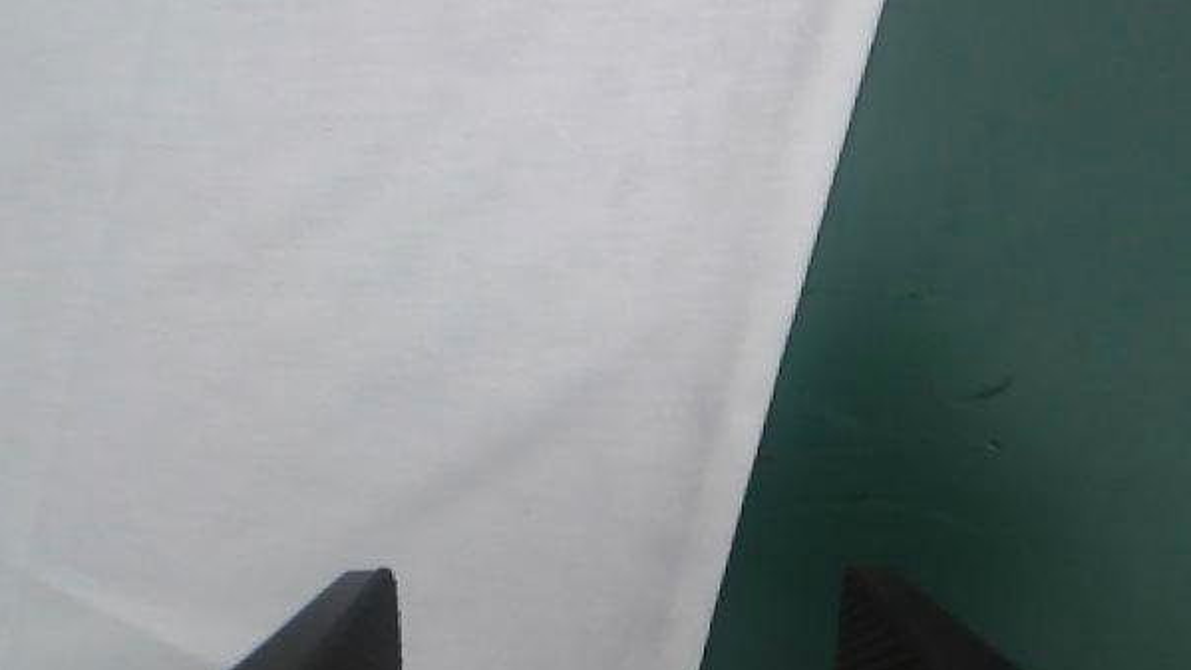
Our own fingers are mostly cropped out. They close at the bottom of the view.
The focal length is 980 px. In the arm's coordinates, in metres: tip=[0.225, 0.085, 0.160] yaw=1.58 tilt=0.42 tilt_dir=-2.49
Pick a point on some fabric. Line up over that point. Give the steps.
Fabric: pixel (396, 259)
Where the gripper would land: (707, 529)
Gap right in the image ≈ -0.068 m
Gap up in the image ≈ 0.056 m
Image right, in the arm's axes = (cos(yaw), sin(yaw)) = (cos(1.58), sin(1.58)) = (-0.009, 1.000)
Image up, in the arm's axes = (-sin(yaw), cos(yaw)) = (-1.000, -0.009)
Move = gap right × image right + gap up × image up = -0.068 × (-0.009, 1.000) + 0.056 × (-1.000, -0.009) = (-0.055, -0.069) m
Target = tip + move = (0.225, 0.085) + (-0.055, -0.069) = (0.170, 0.016) m
Distance to move = √((-0.055)² + (-0.069)²) = 0.088 m
Lined up before the move (within 0.02 m)? 0.088 ≥ 0.02, so no
